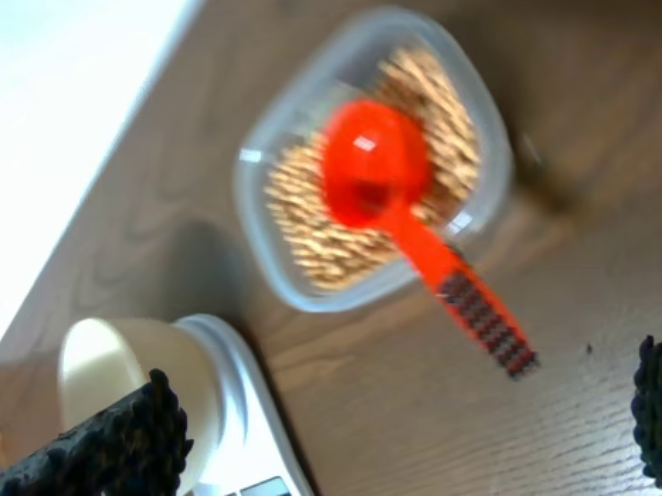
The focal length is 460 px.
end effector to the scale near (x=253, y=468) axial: 195 millimeters
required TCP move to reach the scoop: 10 millimeters left / 4 millimeters up / 163 millimeters forward
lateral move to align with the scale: 118 millimeters left
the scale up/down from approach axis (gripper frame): 262 millimeters down
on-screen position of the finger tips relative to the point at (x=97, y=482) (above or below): above
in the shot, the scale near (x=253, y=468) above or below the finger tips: below
